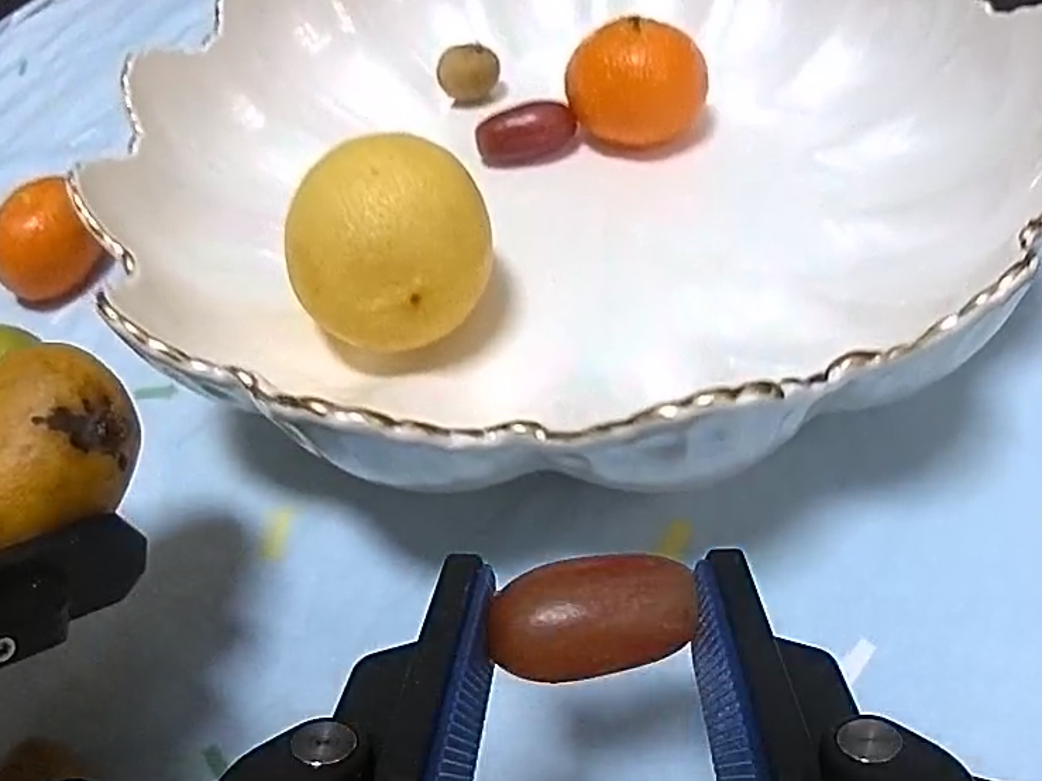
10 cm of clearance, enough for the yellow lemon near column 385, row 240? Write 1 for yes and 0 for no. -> 1
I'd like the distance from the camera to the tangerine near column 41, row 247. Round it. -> 25 cm.
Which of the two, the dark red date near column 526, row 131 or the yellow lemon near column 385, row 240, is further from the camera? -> I'd go with the dark red date.
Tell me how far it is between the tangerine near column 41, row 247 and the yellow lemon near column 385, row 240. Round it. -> That's roughly 15 cm.
